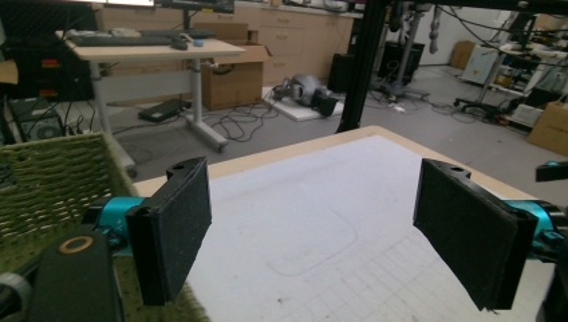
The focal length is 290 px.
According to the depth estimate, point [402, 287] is 0.35 m from the camera.
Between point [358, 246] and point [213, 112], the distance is 2.28 m.
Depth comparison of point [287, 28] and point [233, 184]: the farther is point [287, 28].
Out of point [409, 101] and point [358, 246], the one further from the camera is point [409, 101].
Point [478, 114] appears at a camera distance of 3.26 m.
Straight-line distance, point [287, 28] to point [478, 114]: 2.34 m.
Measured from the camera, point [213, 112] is 2.50 m away.
